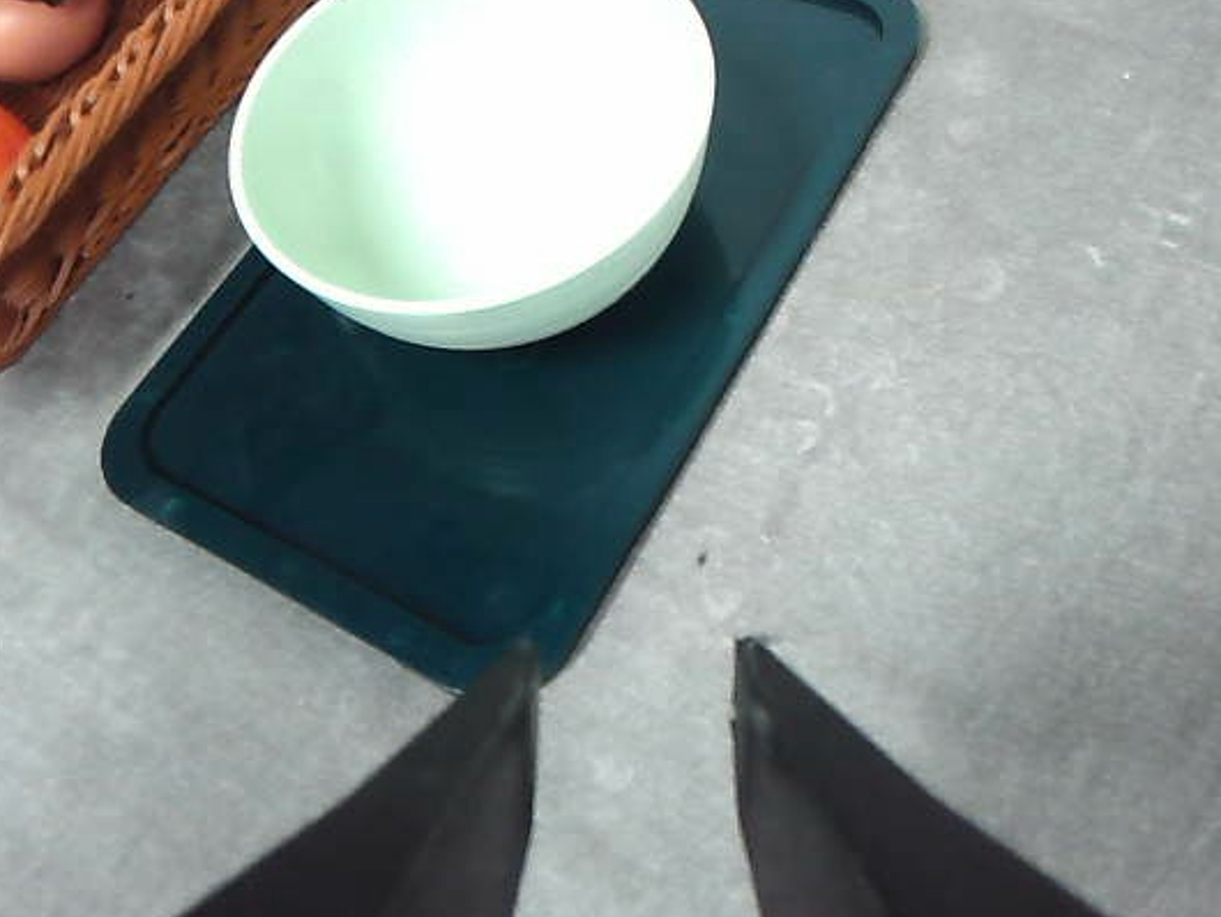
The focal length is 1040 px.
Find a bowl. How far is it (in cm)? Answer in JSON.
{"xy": [466, 146], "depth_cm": 33.0}
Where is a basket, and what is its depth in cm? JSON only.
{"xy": [123, 116], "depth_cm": 30.8}
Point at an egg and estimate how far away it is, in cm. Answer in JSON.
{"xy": [5, 38], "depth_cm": 35.8}
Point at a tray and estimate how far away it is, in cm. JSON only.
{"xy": [452, 503], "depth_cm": 29.5}
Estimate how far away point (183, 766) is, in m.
0.276
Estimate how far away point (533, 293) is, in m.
0.254
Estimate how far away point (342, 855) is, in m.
0.078
